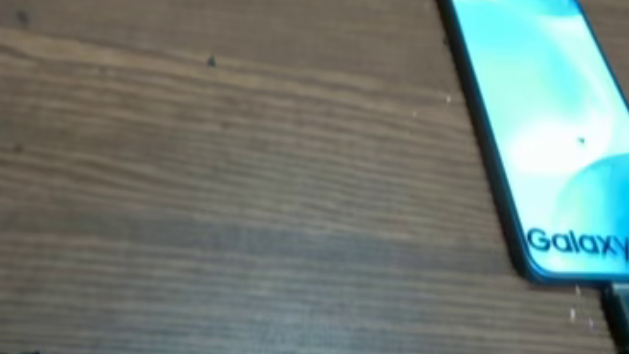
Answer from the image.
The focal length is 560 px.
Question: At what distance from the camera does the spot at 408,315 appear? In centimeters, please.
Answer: Roughly 17.2 centimeters from the viewpoint.

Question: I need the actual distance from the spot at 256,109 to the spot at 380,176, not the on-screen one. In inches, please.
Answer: 2.0 inches or so.

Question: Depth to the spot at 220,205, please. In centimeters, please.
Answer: Roughly 17.6 centimeters.

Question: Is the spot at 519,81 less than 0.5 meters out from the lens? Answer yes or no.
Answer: yes

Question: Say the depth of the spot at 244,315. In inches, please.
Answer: Looks like 6.2 inches.

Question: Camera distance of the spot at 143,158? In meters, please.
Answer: 0.178 meters or so.

